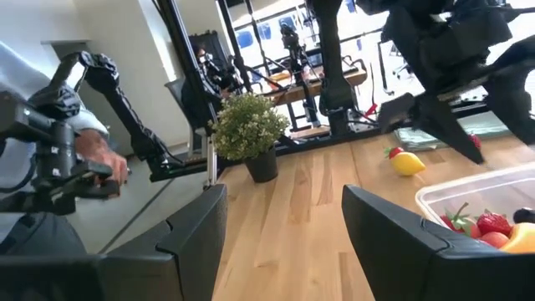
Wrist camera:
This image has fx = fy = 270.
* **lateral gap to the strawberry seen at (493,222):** Right by 26 cm
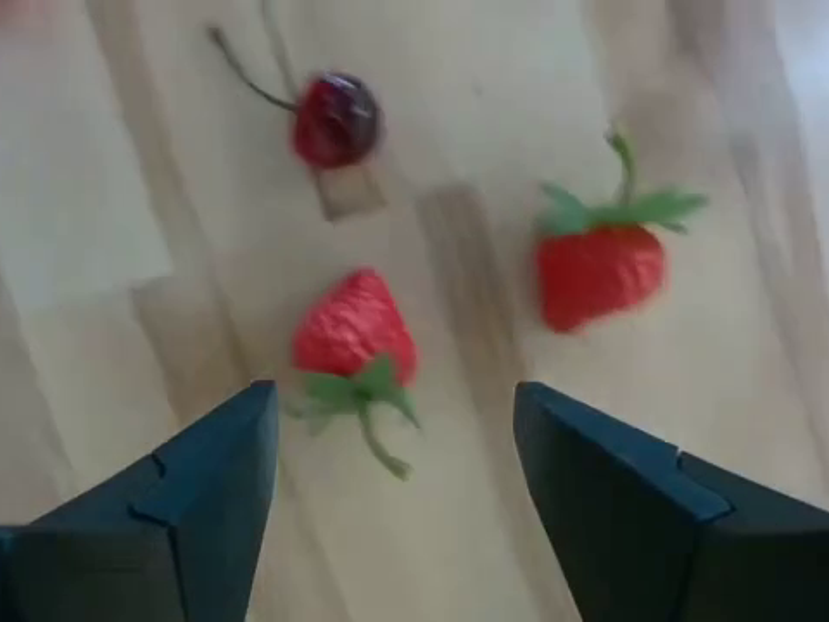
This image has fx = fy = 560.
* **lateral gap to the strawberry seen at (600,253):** Right by 5 cm
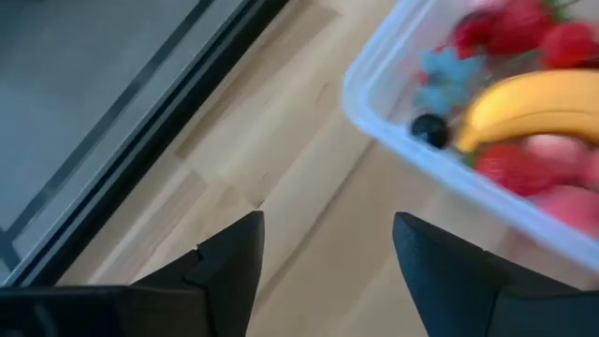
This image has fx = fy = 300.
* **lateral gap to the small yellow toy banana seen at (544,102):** Right by 12 cm
